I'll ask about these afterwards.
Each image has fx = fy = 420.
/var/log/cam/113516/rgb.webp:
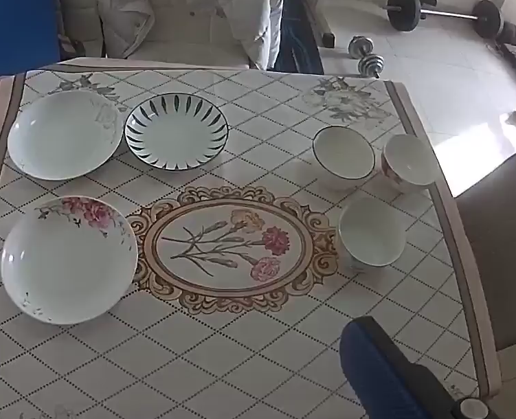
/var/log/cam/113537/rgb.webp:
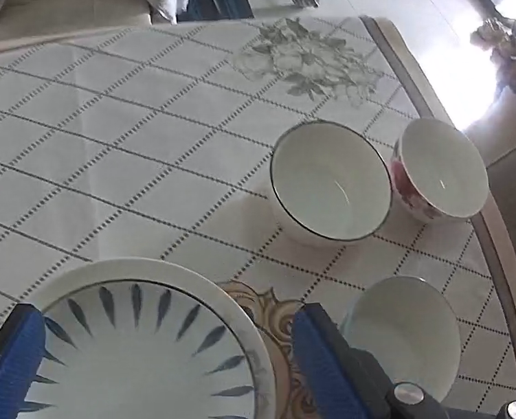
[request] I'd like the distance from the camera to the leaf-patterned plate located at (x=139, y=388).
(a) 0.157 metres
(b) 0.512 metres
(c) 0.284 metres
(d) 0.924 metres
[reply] (c)
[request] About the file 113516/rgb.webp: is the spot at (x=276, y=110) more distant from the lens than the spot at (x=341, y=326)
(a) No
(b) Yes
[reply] (b)
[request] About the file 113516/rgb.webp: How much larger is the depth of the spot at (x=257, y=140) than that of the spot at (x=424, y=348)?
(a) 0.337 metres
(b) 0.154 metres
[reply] (b)
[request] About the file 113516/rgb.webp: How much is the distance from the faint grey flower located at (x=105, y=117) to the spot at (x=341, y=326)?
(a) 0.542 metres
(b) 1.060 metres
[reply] (a)
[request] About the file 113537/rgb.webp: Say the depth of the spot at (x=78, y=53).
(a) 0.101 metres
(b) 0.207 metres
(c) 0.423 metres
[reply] (c)
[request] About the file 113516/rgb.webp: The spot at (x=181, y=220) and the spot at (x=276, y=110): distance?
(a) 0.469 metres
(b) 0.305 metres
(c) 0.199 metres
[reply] (b)
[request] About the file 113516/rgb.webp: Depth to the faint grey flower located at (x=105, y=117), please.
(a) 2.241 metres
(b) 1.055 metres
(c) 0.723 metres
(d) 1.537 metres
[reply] (c)
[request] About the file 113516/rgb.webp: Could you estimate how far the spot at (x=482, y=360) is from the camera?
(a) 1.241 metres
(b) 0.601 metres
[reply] (b)
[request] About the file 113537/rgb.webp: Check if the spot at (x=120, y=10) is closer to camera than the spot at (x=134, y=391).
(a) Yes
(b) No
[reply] (b)
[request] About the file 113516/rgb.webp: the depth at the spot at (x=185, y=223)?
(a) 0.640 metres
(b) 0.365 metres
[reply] (a)
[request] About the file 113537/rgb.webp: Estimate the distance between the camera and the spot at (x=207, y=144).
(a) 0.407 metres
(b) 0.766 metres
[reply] (a)
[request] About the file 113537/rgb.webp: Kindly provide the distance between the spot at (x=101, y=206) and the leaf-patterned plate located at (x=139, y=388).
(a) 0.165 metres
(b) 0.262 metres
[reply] (a)
